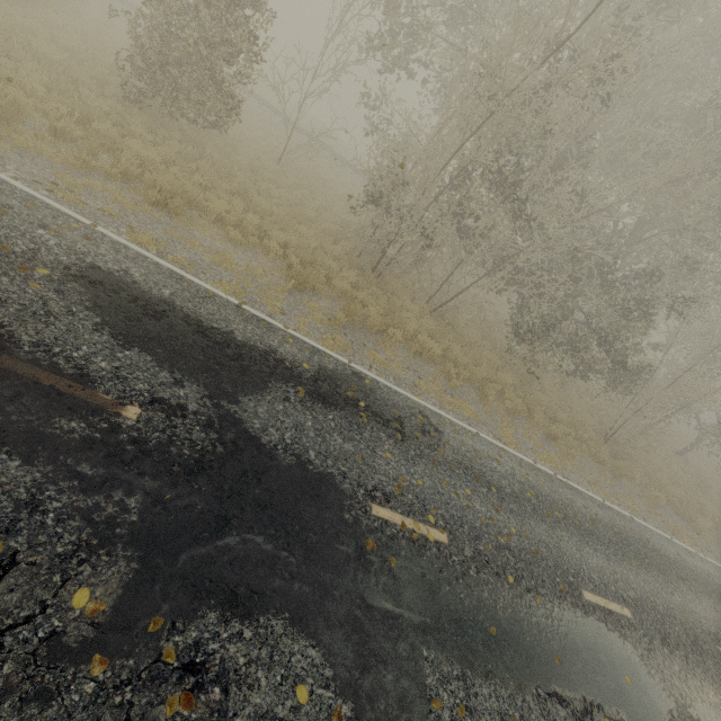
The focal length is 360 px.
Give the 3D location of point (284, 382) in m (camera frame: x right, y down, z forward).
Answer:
(-1.36, 0.39, 6.45)

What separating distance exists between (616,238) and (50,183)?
17.0m

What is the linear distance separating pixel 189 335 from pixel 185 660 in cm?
432

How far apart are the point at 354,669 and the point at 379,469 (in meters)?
2.80

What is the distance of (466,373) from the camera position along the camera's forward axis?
461 inches

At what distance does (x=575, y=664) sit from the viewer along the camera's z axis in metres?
5.64

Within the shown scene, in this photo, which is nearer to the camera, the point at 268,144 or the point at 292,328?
the point at 292,328

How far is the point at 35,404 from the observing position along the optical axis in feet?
12.6

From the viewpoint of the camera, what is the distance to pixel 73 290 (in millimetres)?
5223

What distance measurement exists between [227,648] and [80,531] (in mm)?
1739

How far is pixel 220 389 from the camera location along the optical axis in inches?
215

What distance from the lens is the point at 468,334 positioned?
1528cm

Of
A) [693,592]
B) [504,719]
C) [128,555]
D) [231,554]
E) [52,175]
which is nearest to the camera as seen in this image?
[128,555]

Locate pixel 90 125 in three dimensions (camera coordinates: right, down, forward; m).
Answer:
(-7.27, -6.33, 9.72)

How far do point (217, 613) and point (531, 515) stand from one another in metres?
6.93

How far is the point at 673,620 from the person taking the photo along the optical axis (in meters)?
8.27

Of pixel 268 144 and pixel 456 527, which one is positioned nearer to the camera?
pixel 456 527

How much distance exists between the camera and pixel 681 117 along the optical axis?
42.6 feet

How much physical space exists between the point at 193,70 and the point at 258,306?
9360 millimetres

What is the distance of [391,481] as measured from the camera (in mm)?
6172

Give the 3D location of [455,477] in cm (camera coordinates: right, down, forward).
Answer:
(195, 239, 738)

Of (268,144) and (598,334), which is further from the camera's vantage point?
(268,144)

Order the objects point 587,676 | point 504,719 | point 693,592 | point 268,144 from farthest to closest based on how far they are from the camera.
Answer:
point 268,144 → point 693,592 → point 587,676 → point 504,719
